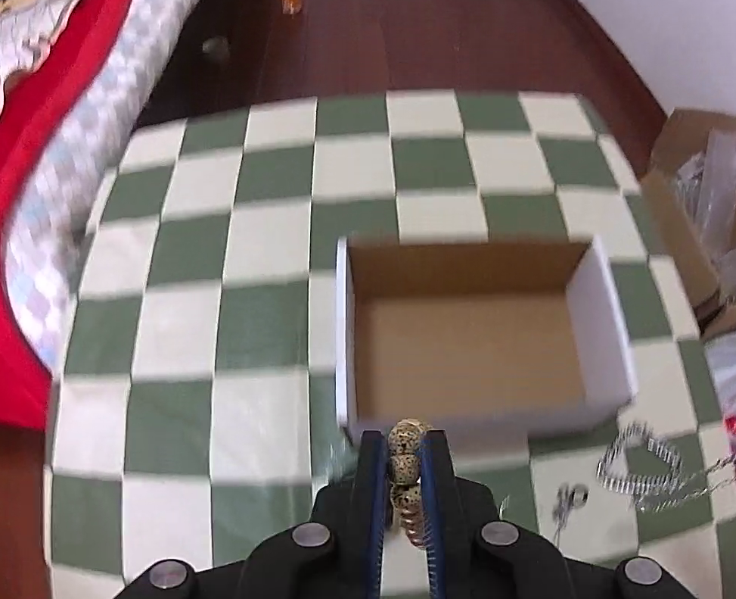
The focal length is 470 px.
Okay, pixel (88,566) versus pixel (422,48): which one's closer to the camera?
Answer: pixel (88,566)
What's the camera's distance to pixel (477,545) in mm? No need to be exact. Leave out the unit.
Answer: 68
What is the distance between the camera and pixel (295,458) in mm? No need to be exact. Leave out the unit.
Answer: 306
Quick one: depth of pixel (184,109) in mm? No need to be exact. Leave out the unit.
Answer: 1189
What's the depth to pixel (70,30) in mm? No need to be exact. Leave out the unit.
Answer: 588
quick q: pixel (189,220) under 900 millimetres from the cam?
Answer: yep
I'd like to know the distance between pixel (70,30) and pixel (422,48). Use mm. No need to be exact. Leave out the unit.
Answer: 1016
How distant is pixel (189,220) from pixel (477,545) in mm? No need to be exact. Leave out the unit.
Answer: 407
